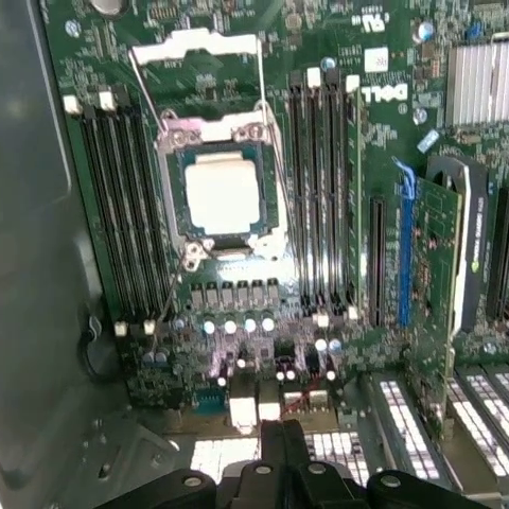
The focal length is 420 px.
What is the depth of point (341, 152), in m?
0.249
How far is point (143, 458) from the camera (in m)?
0.248
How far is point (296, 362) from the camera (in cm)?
30.3
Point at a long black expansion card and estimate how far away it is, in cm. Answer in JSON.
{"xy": [438, 244], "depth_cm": 21.8}
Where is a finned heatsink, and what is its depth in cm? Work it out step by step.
Pixel: (491, 80)
Edge pixels: (489, 43), (497, 121)
Apparent span = √((497 - 489)² + (121 - 43)²) = 78 px
Real span ≈ 4.1 cm
Depth = focal length × real span / apparent span = 420 × 4.1 / 78 = 22.1 cm
